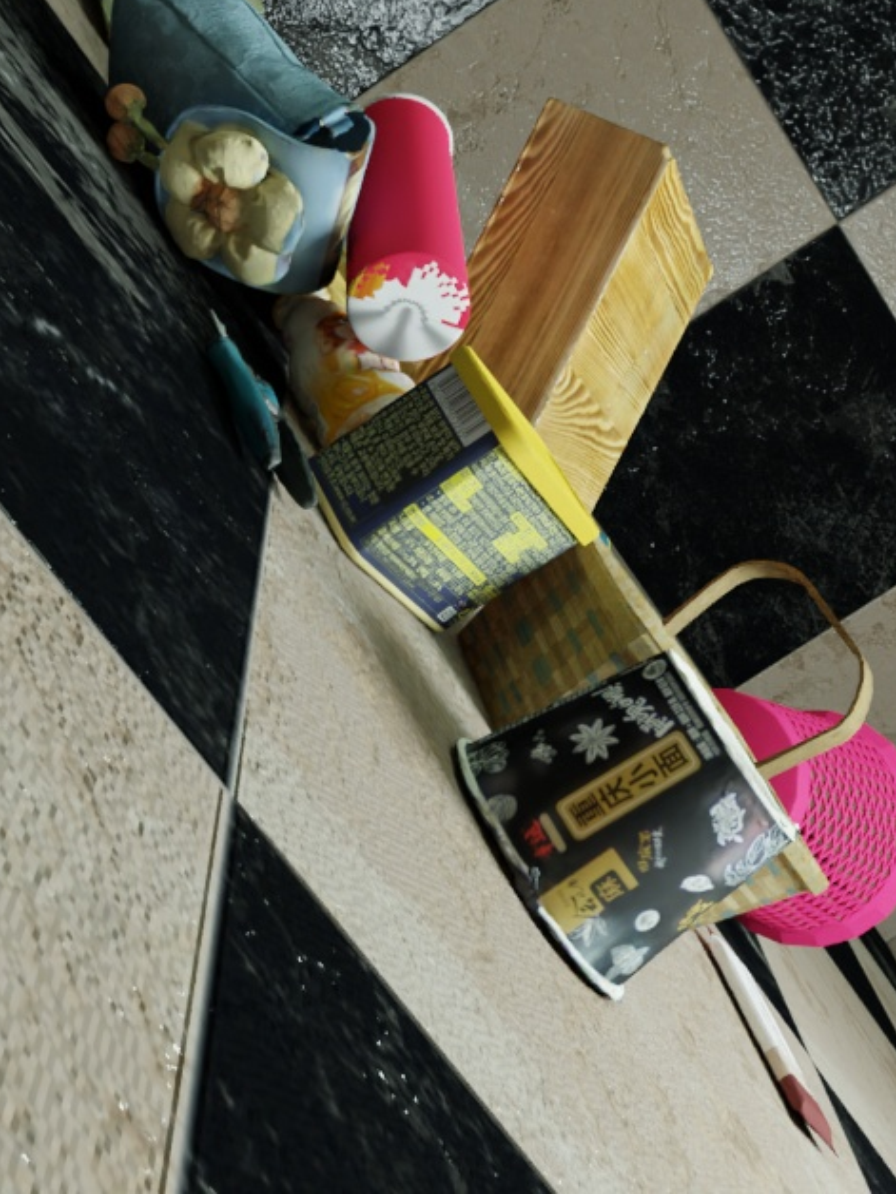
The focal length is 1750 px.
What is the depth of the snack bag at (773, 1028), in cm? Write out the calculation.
Opposite edges: (718, 929), (832, 1152)
Actual size across the view ≈ 16.1 cm
Size in pixels = sqrt((832 - 718)^2 + (1152 - 929)^2) = 250 px
Distance from the camera = focal length * actual size / size in pixels = 1750 * 16.1 / 250 = 112.7 cm
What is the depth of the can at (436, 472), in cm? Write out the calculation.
Opposite edges: (381, 408), (510, 585)
Actual size across the view ≈ 11.4 cm
Size in pixels = sqrt((510 - 381)^2 + (585 - 408)^2) = 219 px
Distance from the camera = focal length * actual size / size in pixels = 1750 * 11.4 / 219 = 91.1 cm
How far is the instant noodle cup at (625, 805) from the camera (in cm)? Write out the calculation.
Opposite edges: (459, 743), (619, 997)
Actual size across the view ≈ 13.8 cm
Size in pixels = sqrt((619 - 459)^2 + (997 - 743)^2) = 300 px
Distance from the camera = focal length * actual size / size in pixels = 1750 * 13.8 / 300 = 80.5 cm
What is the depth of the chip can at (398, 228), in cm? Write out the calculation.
Opposite edges: (398, 94), (410, 364)
Actual size across the view ≈ 15.9 cm
Size in pixels = sqrt((410 - 398)^2 + (364 - 94)^2) = 270 px
Distance from the camera = focal length * actual size / size in pixels = 1750 * 15.9 / 270 = 103.1 cm
